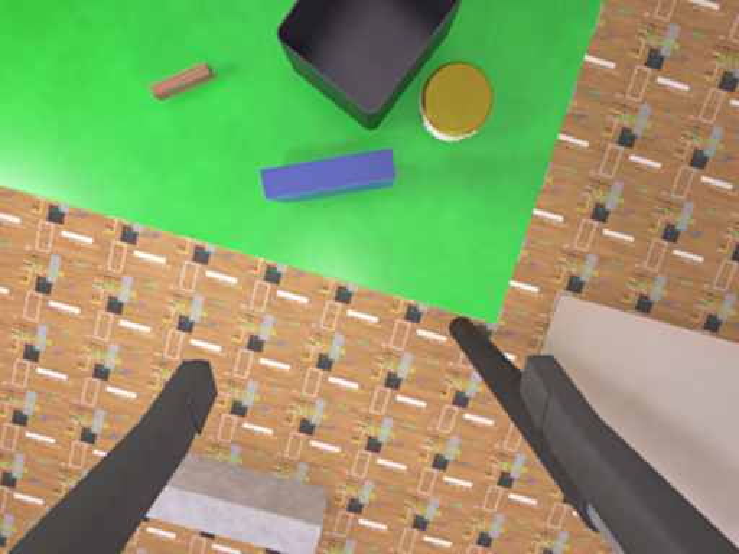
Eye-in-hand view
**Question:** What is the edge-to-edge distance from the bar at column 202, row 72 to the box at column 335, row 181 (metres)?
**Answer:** 0.15

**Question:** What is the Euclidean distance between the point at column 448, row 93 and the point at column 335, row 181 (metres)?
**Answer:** 0.18

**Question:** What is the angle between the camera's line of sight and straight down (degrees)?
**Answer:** 8

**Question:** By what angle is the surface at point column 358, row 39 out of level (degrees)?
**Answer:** 0

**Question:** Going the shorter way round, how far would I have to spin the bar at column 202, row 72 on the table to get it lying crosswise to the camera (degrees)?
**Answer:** 21

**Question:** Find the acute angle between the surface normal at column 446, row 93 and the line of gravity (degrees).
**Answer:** 0

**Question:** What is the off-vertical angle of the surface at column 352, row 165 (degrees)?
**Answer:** 90

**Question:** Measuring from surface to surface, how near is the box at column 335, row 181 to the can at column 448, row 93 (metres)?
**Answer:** 0.06

